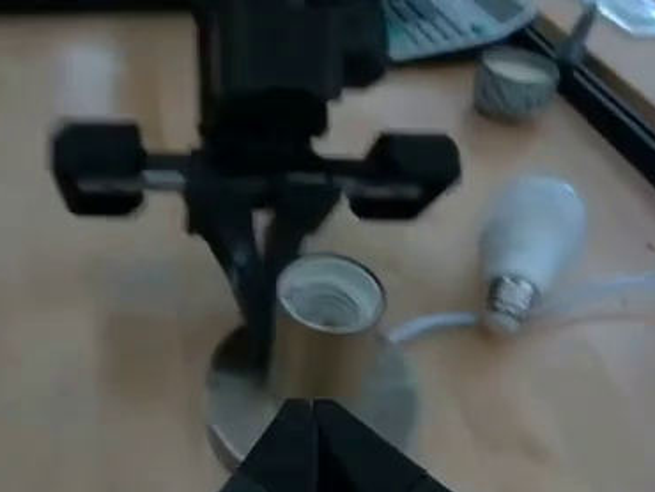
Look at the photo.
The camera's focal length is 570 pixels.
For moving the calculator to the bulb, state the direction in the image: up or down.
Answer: down
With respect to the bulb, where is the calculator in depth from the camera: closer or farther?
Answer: farther
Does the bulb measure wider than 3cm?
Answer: yes
